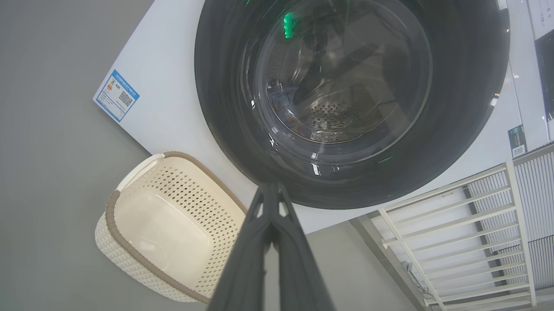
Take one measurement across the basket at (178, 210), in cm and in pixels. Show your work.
Physical span ≈ 25.0 cm
Edges: (143, 283), (201, 164)
Span in the image = √((201 − 143)² + (283 − 164)²) = 132 px
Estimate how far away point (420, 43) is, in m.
0.315
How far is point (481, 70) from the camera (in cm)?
28.8
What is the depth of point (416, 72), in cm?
33.8
